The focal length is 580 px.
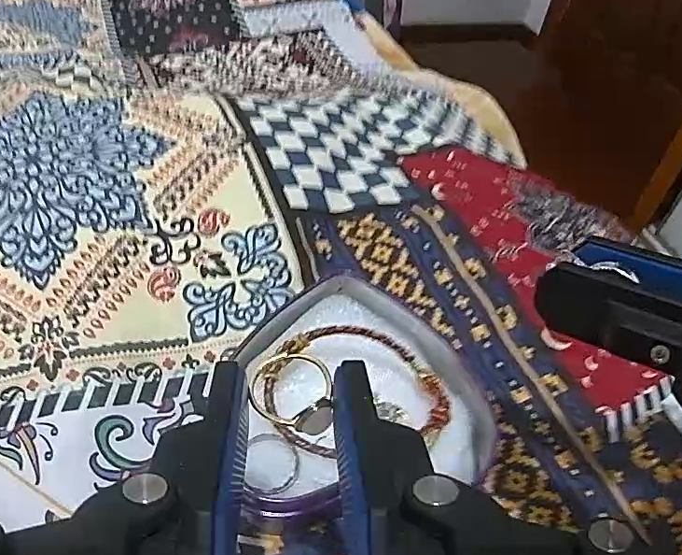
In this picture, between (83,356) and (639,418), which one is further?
(639,418)

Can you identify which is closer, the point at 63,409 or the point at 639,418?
the point at 63,409

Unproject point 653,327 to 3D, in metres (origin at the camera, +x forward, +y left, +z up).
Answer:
(0.120, -0.073, -0.013)

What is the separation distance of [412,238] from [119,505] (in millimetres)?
233

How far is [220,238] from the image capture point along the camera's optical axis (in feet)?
0.859

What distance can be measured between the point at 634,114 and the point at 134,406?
76.80 inches

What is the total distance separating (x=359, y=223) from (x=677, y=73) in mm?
1734

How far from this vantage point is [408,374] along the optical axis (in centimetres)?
21.1

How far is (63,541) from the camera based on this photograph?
6.6cm

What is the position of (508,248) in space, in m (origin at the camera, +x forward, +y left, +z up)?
(0.295, -0.088, 0.015)

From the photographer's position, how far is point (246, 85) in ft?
1.687

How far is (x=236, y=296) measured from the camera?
0.248 metres

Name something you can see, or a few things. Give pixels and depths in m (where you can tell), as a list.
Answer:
- thin gold ring [288, 393]
- heart-shaped jewelry box [466, 382]: 0.205 m

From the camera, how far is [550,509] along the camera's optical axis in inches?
7.91

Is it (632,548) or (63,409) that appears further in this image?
(63,409)

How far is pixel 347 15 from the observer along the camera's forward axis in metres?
0.632

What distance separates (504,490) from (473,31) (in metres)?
2.045

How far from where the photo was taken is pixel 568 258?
298mm
